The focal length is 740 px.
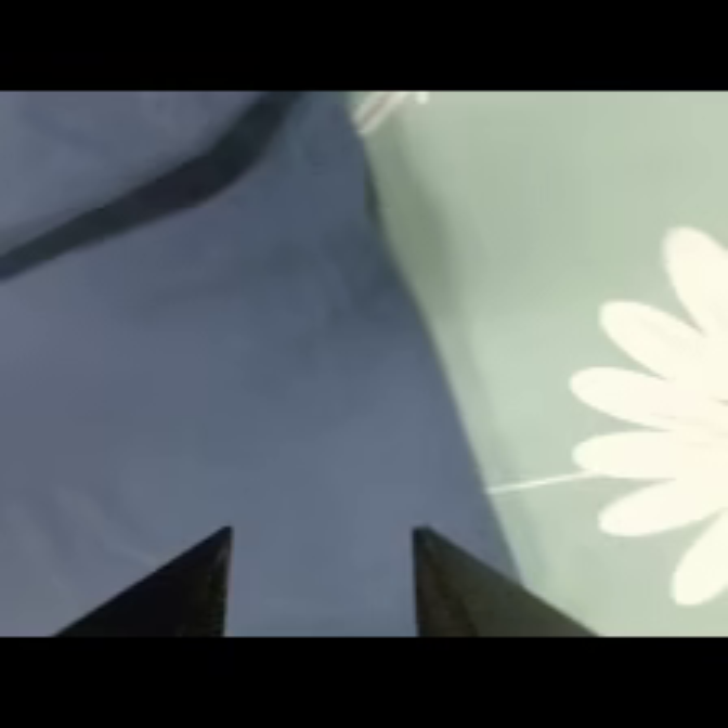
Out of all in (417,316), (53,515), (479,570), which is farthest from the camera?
(53,515)

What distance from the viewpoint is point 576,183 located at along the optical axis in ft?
0.629

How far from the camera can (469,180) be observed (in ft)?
0.670

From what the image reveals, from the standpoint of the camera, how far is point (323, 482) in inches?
10.47

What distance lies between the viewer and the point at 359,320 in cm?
23.7

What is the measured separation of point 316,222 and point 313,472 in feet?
0.290

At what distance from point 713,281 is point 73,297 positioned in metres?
0.220

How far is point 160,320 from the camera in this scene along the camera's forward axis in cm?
27.4

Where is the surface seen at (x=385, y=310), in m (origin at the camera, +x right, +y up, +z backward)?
(0.021, 0.029, -0.231)

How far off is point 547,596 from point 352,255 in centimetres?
12.6

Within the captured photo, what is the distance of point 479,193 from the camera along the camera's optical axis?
204mm

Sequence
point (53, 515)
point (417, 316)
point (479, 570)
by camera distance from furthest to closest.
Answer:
point (53, 515)
point (417, 316)
point (479, 570)

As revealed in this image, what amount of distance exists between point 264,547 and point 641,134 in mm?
192

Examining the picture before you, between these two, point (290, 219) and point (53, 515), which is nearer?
point (290, 219)

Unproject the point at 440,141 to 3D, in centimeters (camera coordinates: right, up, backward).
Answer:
(3.4, 7.2, -20.4)

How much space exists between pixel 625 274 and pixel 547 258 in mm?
20

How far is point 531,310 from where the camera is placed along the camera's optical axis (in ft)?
0.686

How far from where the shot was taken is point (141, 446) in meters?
0.303

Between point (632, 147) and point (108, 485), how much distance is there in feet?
0.779

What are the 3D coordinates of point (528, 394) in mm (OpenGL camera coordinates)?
(62, 3, -218)

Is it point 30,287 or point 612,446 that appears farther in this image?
point 30,287

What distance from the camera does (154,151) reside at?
24.6 cm
